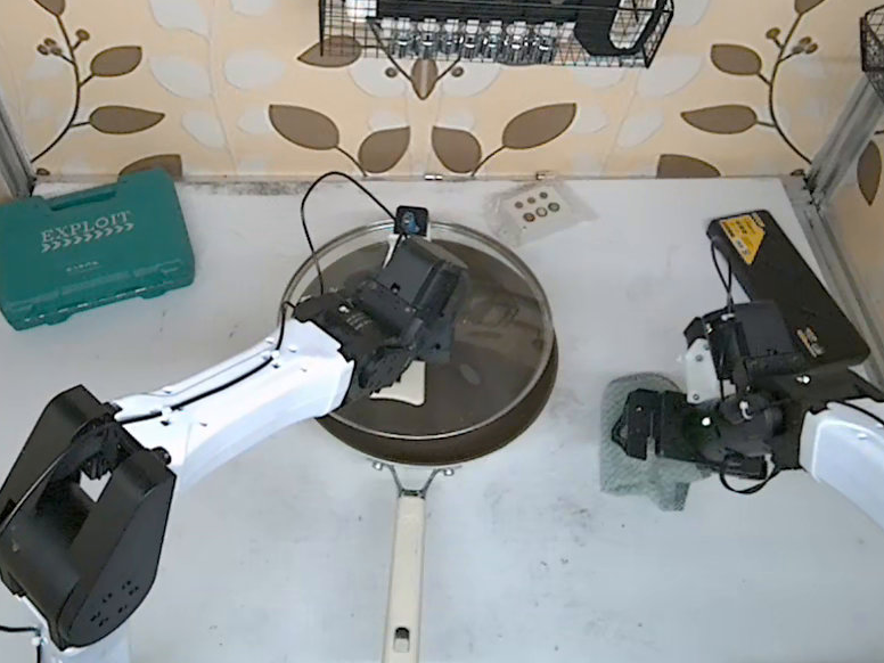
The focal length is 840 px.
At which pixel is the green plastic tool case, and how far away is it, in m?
(68, 250), 1.085 m
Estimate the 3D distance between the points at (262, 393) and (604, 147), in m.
0.822
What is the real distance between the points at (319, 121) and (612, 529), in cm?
65.2
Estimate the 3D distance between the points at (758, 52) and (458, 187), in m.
0.432
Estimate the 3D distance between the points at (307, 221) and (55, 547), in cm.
33.4
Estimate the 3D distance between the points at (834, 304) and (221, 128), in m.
0.847
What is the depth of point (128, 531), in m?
0.459
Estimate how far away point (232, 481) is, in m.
0.939
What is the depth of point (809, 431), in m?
0.605
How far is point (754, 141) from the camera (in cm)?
121.1
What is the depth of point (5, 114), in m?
1.171
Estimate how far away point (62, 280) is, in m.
1.057
